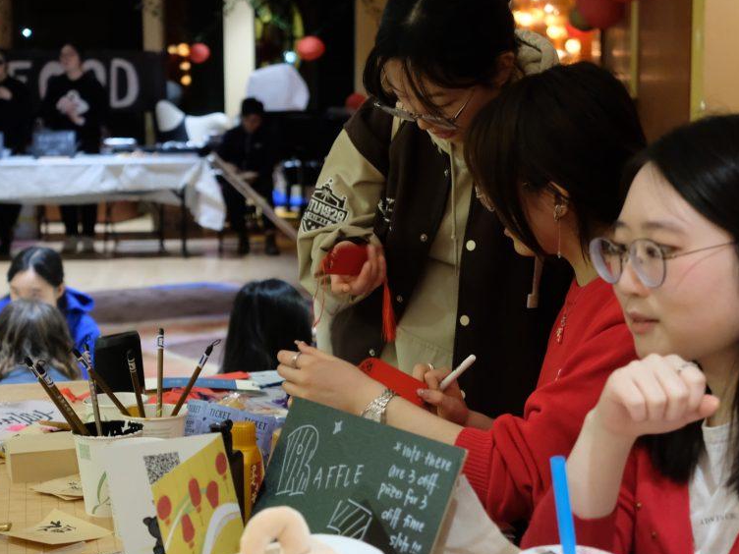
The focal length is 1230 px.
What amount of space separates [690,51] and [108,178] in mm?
5033

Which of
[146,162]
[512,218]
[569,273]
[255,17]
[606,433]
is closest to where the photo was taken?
[606,433]

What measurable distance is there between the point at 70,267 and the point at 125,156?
96 centimetres

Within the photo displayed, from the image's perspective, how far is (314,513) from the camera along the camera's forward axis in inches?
51.2

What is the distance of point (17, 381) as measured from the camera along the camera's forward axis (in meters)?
3.05

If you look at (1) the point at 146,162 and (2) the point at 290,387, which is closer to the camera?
(2) the point at 290,387

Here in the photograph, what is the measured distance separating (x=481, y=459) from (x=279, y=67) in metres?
11.8

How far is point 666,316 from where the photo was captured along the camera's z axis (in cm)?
120

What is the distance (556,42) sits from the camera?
402 inches

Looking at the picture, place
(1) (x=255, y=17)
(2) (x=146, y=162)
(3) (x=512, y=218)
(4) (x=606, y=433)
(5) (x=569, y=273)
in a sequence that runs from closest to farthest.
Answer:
(4) (x=606, y=433), (3) (x=512, y=218), (5) (x=569, y=273), (2) (x=146, y=162), (1) (x=255, y=17)

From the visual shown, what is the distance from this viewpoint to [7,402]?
2.48 m

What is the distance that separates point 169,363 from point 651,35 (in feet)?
9.60

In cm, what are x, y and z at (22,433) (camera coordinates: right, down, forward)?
(-61, 27, 214)

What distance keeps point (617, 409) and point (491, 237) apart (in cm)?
91

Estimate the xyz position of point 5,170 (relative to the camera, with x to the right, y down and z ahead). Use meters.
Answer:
(-2.69, -0.79, 9.05)

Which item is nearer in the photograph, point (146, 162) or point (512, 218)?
point (512, 218)

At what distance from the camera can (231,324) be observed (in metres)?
3.68

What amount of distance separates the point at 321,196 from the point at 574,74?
2.56 ft

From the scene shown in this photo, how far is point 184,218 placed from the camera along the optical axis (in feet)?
32.5

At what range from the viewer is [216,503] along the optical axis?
50.6 inches

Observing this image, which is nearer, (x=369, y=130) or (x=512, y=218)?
(x=512, y=218)

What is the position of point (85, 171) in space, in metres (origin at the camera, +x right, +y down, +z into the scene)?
(-2.13, -0.79, 9.17)

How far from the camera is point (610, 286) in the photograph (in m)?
1.59
